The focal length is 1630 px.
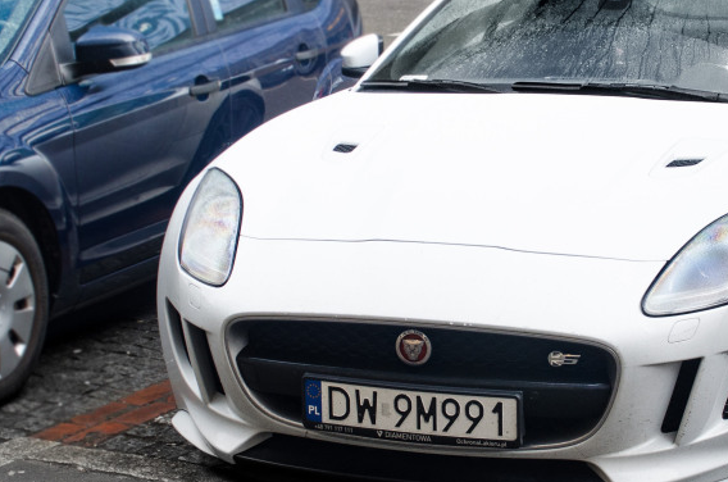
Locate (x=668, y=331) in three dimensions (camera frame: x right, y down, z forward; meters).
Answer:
(0.73, 0.22, 3.85)

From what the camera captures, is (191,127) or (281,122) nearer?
(281,122)

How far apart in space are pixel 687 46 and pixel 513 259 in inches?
55.9

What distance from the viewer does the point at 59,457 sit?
4.64 meters

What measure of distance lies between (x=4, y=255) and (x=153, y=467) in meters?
1.11

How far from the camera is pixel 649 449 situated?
393cm

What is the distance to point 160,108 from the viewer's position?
242 inches

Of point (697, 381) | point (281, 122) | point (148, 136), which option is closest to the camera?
point (697, 381)

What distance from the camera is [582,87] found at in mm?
4980

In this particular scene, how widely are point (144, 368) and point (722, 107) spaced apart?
7.59ft

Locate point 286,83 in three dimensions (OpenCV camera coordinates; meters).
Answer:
(-0.32, -0.66, 6.96)

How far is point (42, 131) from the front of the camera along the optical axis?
5.56 m

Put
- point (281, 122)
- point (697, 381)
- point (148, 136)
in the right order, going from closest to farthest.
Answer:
1. point (697, 381)
2. point (281, 122)
3. point (148, 136)

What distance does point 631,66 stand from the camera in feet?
16.6

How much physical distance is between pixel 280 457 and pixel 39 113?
186 cm

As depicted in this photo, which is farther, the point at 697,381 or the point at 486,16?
the point at 486,16

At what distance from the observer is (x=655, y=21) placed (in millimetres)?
5216

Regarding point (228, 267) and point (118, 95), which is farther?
point (118, 95)

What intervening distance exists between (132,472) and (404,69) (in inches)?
66.1

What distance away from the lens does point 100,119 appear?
5.85 metres

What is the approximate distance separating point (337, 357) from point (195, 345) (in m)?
0.46

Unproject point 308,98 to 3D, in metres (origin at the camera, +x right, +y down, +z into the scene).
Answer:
(-0.24, -0.62, 7.16)

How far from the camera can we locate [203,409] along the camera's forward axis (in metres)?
4.42
